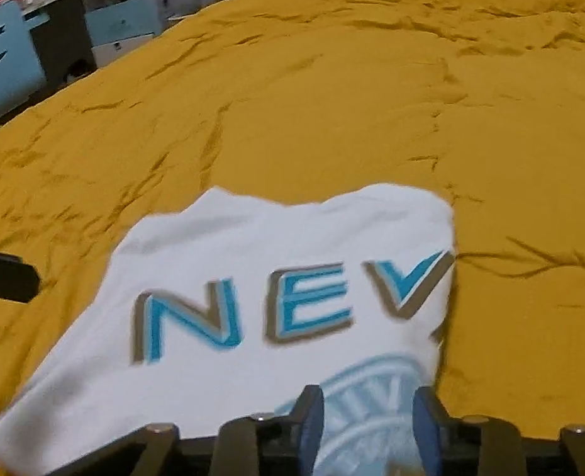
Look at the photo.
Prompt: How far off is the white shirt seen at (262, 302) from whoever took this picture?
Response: 309 millimeters

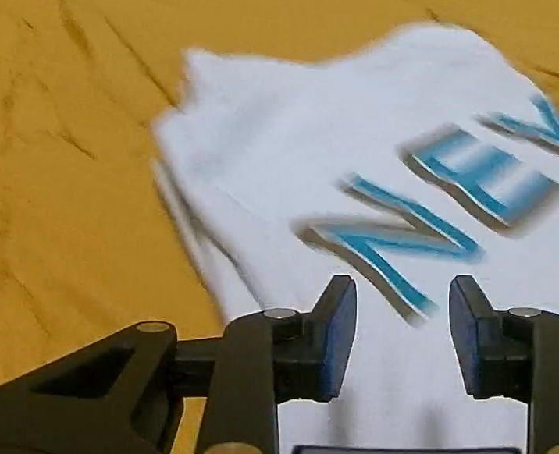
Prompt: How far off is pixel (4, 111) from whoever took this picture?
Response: 358 millimeters

